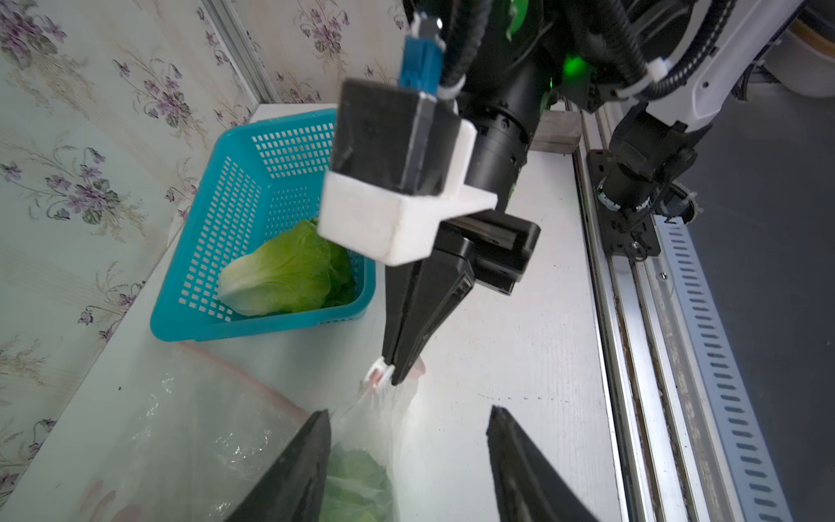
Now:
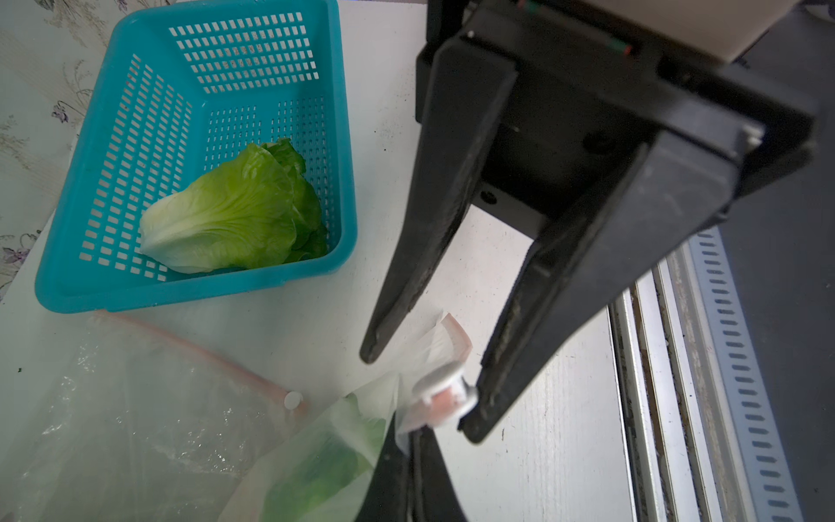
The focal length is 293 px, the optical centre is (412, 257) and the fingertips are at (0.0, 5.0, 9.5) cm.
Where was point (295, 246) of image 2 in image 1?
[329, 295]
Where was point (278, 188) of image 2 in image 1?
[320, 251]
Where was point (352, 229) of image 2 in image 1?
[372, 283]
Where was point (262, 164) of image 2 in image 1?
[309, 233]
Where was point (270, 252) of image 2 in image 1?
[310, 300]
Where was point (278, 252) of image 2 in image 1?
[316, 300]
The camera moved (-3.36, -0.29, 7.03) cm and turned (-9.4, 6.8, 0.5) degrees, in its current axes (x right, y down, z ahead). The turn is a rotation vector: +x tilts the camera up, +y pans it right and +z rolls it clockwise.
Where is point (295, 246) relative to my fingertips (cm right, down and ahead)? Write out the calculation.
Same point in image 1: (329, 295)
Lens distortion: small
Without the rotation = (329, 295) rotated by (9.4, -6.8, -0.5) degrees = (291, 248)
Parallax in x = 291 - 295 = -4 px, too small to triangulate
Depth by eye ~ 31.7 cm
Right of the camera = (x - centre x) * depth / focal length = (295 - 412) * 31.7 / 293 = -12.7 cm
Down from the camera = (y - centre y) * depth / focal length = (246 - 257) * 31.7 / 293 = -1.2 cm
From the fingertips = (right, down, depth) - fingertips = (-12.7, -1.2, 31.7) - (0.0, 5.0, 9.5) = (-12.7, -6.2, 22.2) cm
Between the fingers? no
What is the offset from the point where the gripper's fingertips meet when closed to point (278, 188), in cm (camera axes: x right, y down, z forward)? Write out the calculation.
Same point in image 1: (320, 251)
Lens distortion: small, but non-square pixels can throw off triangulation
Depth by eye ~ 27.4 cm
Right of the camera ~ -12.5 cm
Down from the camera ~ -6.0 cm
From the fingertips = (right, down, depth) - fingertips = (-12.5, -6.0, 27.4) - (0.0, 5.0, 9.5) = (-12.5, -11.0, 17.9) cm
Between the fingers? no
